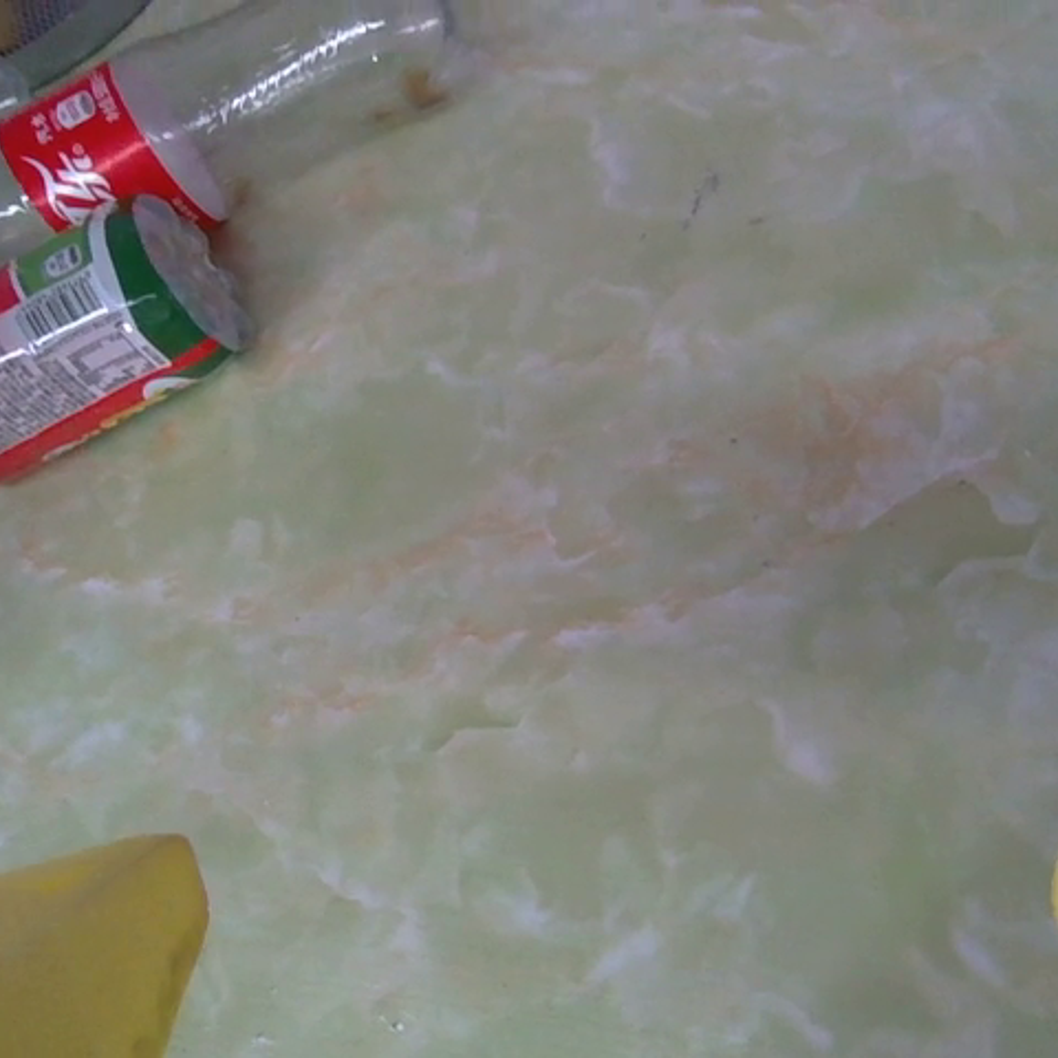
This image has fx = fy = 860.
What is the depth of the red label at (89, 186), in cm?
30.5
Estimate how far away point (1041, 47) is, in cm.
29.1
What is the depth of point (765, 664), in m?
0.248
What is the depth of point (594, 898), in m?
0.238
